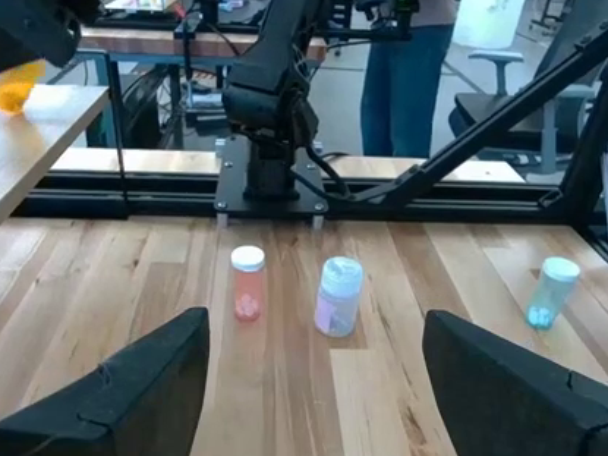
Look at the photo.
If the white cap near (561, 269) and the pink medicine bottle near (248, 255) were packed in a box in reverse order from how the photo shows them, which side would the white cap near (561, 269) be on, right or left?
=> left
Once the picture is given a quarter turn to the right, is the white cap near (561, 269) positioned higher or lower than the pink medicine bottle near (248, 255)?
=> lower
